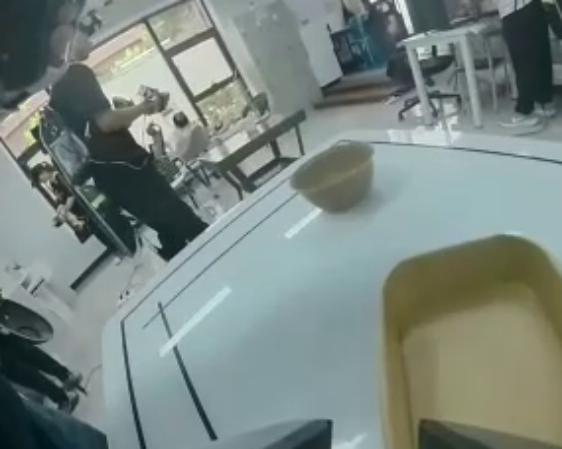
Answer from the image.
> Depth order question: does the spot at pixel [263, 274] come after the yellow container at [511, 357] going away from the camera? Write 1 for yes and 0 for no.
1
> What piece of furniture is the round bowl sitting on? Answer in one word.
Table
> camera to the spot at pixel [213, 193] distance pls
~3.6 m.
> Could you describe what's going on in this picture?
A tilted view looks across a white table holding a round bowl and a yellowish rectangular bin, with dark gripper tips at the bottom edge. Behind it is a bright room with windows, tables and chairs. Several people are around, including one standing in dark clothes and holding something up.
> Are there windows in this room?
Yes, there are windows in the background on the left.
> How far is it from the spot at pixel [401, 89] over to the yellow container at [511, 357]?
~4.0 m.
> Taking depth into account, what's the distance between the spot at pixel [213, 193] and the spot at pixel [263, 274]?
~3.4 m.
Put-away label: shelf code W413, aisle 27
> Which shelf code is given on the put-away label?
The shelf code on the label is W413.
